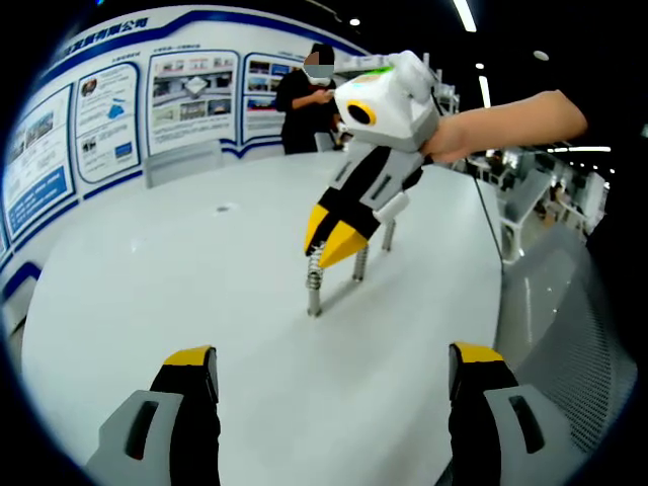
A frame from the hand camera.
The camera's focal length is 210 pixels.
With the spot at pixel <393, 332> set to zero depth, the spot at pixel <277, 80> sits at 164.4 centimeters.
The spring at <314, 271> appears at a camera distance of 21.0 centimeters.
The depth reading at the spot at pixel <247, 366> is 17.8 centimeters.
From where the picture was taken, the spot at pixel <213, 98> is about 148.6 centimeters away.
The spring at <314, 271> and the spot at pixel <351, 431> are 15.7 centimeters apart.
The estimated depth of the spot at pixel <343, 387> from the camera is 16.9 centimeters.
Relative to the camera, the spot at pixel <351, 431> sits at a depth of 13.1 centimeters.
